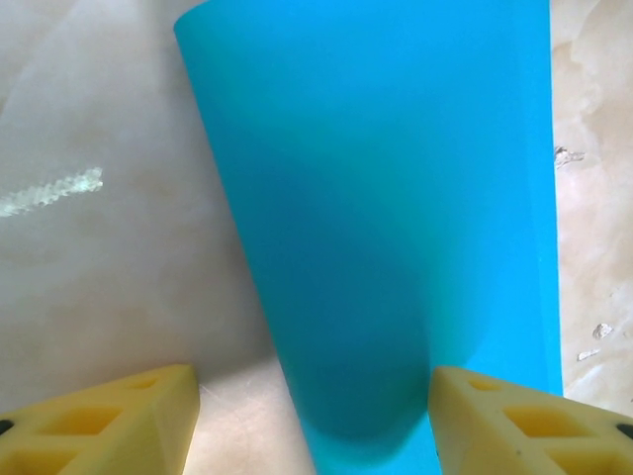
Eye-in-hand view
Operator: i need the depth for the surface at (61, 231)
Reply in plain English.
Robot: Judging by eye, the surface at (61, 231) is 7.7 cm from the camera.
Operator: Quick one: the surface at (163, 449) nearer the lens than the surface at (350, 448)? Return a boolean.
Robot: true
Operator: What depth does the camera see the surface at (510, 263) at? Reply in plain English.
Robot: In this image, the depth of the surface at (510, 263) is roughly 11.1 cm.
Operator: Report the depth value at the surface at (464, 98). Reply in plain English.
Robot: The distance between the lens and the surface at (464, 98) is 9.3 cm.
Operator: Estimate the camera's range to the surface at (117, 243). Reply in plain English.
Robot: Relative to the camera, the surface at (117, 243) sits at a depth of 8.1 cm.
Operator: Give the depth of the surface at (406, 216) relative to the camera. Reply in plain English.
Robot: From the lens, the surface at (406, 216) is about 9.3 cm away.
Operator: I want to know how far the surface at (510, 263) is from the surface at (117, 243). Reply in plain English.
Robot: The surface at (510, 263) and the surface at (117, 243) are 10.3 cm apart.
